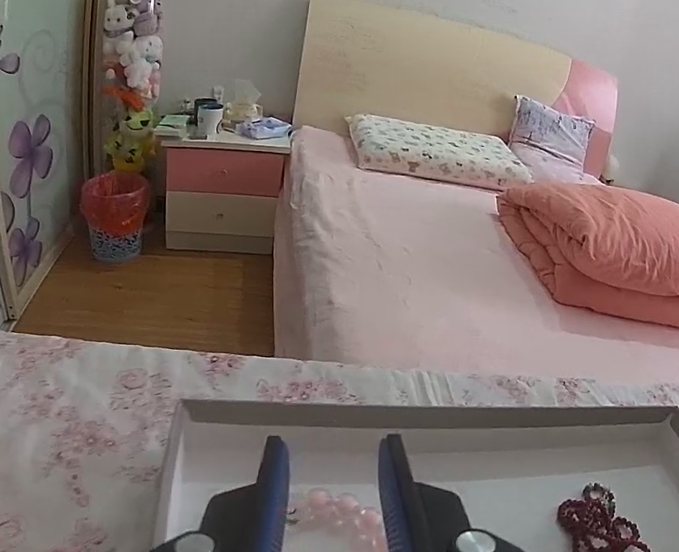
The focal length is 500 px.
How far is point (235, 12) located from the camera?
1820 mm

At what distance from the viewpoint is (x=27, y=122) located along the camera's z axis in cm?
135.3

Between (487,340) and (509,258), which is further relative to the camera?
(509,258)

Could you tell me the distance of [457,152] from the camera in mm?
1753

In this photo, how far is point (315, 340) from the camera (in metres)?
0.915

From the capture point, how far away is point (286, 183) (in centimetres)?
171.6

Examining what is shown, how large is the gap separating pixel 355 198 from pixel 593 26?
5.289 feet

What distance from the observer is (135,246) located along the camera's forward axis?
180.4 centimetres

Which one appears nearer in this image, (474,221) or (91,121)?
(474,221)

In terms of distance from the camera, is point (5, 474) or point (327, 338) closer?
point (5, 474)

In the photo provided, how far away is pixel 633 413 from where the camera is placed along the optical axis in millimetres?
283

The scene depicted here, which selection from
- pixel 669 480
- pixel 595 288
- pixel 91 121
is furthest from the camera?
pixel 91 121

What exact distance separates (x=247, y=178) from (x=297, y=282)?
2.539 ft

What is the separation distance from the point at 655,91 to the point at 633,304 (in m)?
1.772

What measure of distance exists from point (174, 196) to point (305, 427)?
1718mm

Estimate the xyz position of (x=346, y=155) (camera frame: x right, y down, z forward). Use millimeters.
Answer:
(27, -437, 1772)

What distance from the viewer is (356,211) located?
4.496 ft

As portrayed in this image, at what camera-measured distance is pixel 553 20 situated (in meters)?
1.944

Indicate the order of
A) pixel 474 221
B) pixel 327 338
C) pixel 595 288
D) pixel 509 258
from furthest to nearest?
1. pixel 474 221
2. pixel 509 258
3. pixel 595 288
4. pixel 327 338

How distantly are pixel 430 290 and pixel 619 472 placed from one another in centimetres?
81.4

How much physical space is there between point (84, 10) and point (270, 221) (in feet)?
3.924

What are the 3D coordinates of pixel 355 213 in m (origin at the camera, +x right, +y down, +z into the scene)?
(0.044, -0.170, 1.359)

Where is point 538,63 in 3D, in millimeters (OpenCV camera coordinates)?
(884, -973, 1977)
